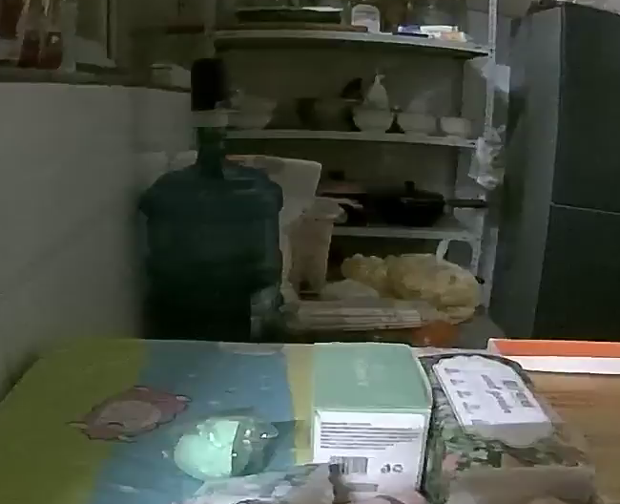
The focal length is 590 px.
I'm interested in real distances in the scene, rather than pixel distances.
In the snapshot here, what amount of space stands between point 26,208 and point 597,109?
1901 millimetres

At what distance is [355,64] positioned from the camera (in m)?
2.222

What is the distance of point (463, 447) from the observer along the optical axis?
28.7cm

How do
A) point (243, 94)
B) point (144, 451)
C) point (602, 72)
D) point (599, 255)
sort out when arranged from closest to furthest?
point (144, 451)
point (602, 72)
point (599, 255)
point (243, 94)

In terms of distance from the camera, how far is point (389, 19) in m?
2.219

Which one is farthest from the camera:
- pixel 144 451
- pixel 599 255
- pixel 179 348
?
pixel 599 255

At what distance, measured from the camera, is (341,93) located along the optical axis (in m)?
2.247

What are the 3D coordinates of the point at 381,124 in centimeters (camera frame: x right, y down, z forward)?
(25.2, -45.6, 204.2)

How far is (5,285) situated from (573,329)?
2078 mm

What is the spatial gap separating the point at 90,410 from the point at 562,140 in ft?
6.150

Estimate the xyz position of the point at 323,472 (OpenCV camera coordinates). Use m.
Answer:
(0.008, 0.112, 0.285)

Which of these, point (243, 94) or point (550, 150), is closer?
point (550, 150)

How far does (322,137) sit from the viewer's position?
6.752 ft

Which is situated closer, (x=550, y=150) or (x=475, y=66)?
(x=550, y=150)

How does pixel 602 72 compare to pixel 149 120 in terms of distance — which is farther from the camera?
pixel 602 72

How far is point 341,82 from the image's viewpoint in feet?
7.337

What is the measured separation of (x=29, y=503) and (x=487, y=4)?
2111 mm

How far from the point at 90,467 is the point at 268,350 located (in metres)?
0.220

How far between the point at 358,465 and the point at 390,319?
2.677 ft

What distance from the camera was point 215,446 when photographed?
12.55 inches

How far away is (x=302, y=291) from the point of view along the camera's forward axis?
5.127 ft

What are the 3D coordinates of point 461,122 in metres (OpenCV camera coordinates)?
(0.554, -0.489, 2.086)

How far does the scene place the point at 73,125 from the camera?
2.240ft
